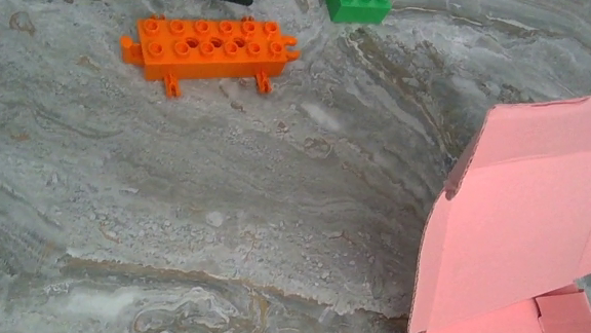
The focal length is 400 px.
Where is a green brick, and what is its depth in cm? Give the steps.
Pixel: (354, 1)
Endpoints: (326, 2), (390, 2)
Apparent span = 390 − 326 = 64 px
Actual span ≈ 5.2 cm
Distance = focal length × actual span ÷ apparent span = 400 × 5.2 ÷ 64 = 32.5 cm
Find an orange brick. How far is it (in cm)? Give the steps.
Pixel: (176, 49)
Endpoints: (122, 56), (296, 58)
Apparent span = √((296 − 122)² + (58 − 56)²) = 174 px
Actual span ≈ 11.8 cm
Distance = focal length × actual span ÷ apparent span = 400 × 11.8 ÷ 174 = 27.1 cm
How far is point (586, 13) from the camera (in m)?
0.458
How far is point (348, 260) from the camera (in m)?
0.284
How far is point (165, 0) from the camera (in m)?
0.281
